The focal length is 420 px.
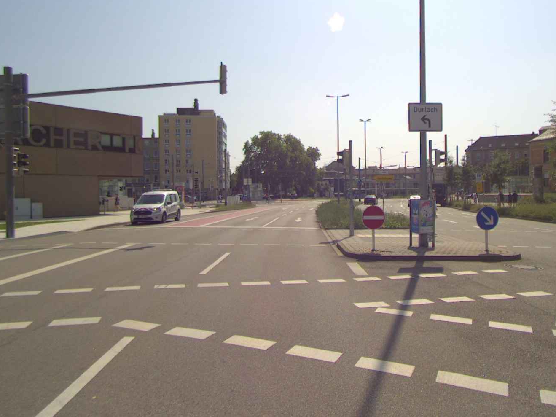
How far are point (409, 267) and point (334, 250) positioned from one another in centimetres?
266

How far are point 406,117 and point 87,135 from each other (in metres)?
26.8

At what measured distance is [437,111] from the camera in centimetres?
1112

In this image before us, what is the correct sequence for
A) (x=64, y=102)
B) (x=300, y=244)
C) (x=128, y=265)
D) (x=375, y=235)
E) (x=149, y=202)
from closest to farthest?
1. (x=128, y=265)
2. (x=300, y=244)
3. (x=375, y=235)
4. (x=149, y=202)
5. (x=64, y=102)

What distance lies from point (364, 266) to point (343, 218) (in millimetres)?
10884

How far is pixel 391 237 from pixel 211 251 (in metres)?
6.31

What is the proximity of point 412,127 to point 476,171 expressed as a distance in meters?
34.2

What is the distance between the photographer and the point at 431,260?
9.24 meters

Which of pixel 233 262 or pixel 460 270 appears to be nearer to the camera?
pixel 460 270

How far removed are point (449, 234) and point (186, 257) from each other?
9663mm

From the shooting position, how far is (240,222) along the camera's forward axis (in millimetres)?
20338

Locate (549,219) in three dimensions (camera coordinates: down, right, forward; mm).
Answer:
(626, 16532, 24204)

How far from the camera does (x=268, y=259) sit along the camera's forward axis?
9.21m

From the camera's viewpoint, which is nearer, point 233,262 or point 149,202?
point 233,262

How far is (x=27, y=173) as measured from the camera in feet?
93.3

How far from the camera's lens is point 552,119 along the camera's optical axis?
77.9ft

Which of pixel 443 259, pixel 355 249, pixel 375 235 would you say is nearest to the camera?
pixel 443 259

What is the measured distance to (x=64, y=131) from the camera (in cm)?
3018

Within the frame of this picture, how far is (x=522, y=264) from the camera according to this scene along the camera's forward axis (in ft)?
28.4

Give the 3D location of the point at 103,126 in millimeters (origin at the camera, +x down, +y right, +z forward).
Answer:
(-5958, -13076, 32032)

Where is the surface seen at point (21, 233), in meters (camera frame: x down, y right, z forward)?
(0.90, -9.66, 16.44)

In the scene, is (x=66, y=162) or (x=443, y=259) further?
(x=66, y=162)

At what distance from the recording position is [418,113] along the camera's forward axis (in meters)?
11.1
